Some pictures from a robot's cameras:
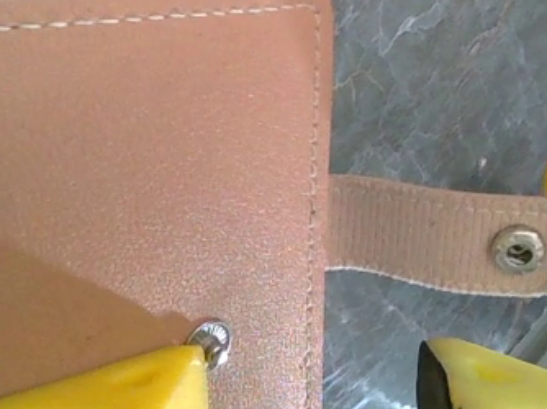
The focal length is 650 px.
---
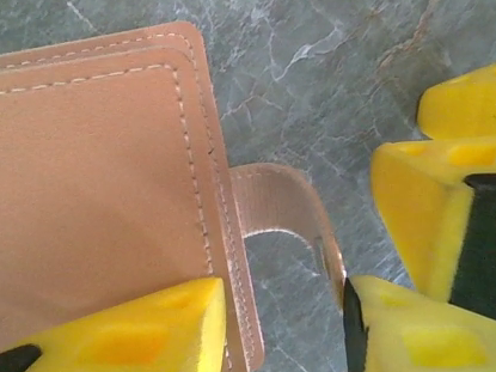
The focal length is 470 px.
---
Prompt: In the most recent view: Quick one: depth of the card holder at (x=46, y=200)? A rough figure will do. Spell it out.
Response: nine centimetres

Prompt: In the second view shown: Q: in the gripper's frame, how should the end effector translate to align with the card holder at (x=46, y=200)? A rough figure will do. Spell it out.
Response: five centimetres left, two centimetres up

